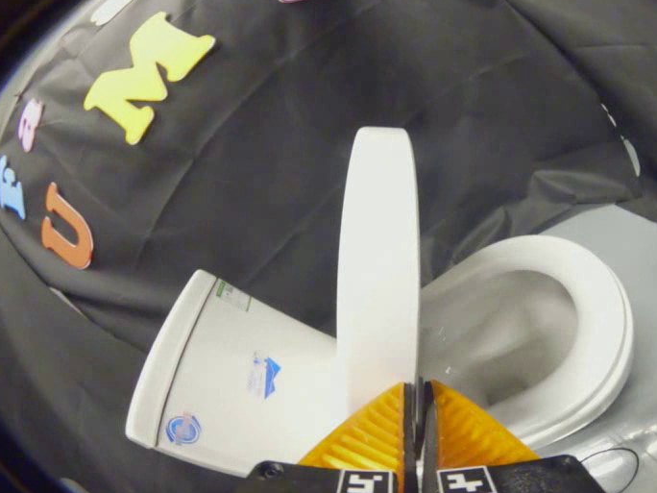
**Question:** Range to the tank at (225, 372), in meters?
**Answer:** 0.401m

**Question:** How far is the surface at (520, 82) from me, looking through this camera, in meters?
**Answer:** 0.639m

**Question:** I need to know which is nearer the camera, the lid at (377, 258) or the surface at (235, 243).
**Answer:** the lid at (377, 258)

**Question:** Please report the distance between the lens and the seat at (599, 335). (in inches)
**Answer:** 8.5in

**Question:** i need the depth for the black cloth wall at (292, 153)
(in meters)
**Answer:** 0.859m

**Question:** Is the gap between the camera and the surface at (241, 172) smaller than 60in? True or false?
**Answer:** true

